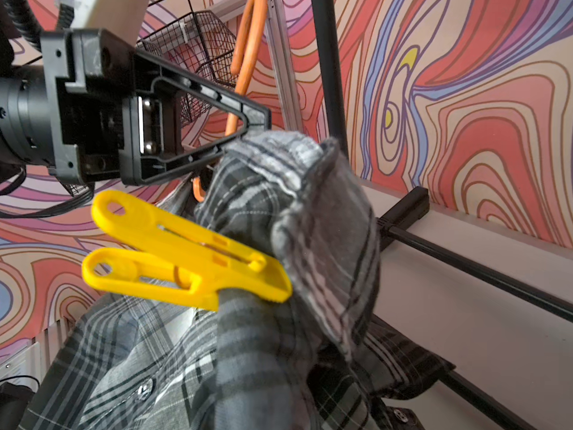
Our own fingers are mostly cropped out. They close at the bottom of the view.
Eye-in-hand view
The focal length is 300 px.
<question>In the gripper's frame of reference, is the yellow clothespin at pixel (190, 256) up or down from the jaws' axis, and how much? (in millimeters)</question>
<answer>Up 51mm.</answer>
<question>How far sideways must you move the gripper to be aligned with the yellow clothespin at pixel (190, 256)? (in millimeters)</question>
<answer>Left 19mm.</answer>
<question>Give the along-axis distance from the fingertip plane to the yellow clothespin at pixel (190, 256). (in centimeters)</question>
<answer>About 1cm.</answer>
